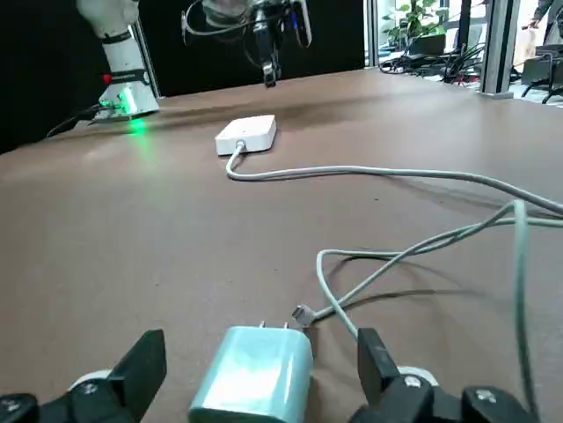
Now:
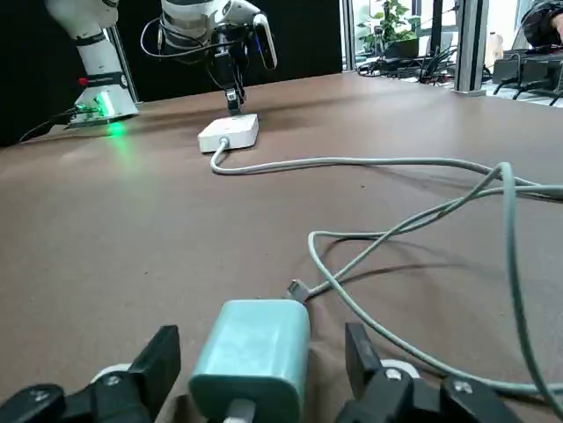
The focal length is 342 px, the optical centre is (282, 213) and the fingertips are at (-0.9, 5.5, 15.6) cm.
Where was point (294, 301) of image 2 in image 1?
[296, 331]
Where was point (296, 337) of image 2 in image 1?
[296, 372]
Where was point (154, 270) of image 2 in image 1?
[163, 281]
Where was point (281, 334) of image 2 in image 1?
[281, 368]
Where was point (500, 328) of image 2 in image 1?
[510, 366]
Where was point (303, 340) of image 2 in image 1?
[303, 374]
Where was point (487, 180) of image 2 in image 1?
[502, 213]
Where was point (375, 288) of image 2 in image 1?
[383, 313]
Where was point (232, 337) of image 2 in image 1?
[232, 368]
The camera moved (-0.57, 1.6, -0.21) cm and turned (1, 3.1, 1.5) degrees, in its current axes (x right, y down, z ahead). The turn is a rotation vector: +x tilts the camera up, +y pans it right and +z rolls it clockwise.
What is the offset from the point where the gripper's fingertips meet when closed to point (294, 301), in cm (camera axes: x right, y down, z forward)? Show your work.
Same point in image 1: (296, 331)
Lens distortion: small
With the camera's turn undone = (296, 331) rotated by (-1, -3.1, -1.5) degrees = (281, 337)
Parallax in y = 337 - 301 = 36 px
Pixels from centre = 337 - 213 = 124 px
Depth = (focal length * move down - pixels from centre * move ahead) / parallax = (342 * 1.6 - 124 * (-0.21)) / 36 = (547.2 - (-26.04)) / 36 = 573.24 / 36 = 15.9 cm
Right of the camera = (x - centre x) * depth / focal length = (294 - 282) * 15.9 / 342 = 0.6 cm
Down from the camera = (y - centre y) * depth / focal length = (301 - 213) * 15.9 / 342 = 4.1 cm
Offset = (right, down, depth) - fingertips = (0.6, 4.1, 15.9) - (-0.9, 5.5, 15.6) = (1.5, -1.4, 0.3) cm
Between the fingers? maybe
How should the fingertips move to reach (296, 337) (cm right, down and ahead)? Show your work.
Same point in image 1: (296, 372)
Lens distortion: small
With the camera's turn undone = (296, 372) rotated by (-1, -3.1, -1.5) degrees = (282, 379)
Parallax in y = 379 - 337 = 42 px
Pixels from centre = 379 - 213 = 166 px
Depth = (focal length * move down - pixels from centre * move ahead) / parallax = (342 * 1.6 - 166 * (-0.21)) / 42 = (547.2 - (-34.86)) / 42 = 582.06 / 42 = 13.9 cm
Right of the camera = (x - centre x) * depth / focal length = (296 - 282) * 13.9 / 342 = 0.6 cm
Down from the camera = (y - centre y) * depth / focal length = (337 - 213) * 13.9 / 342 = 5.0 cm
Offset = (right, down, depth) - fingertips = (0.6, 5.0, 13.9) - (-0.9, 5.5, 15.6) = (1.5, -0.5, -1.7) cm
Between the fingers? yes
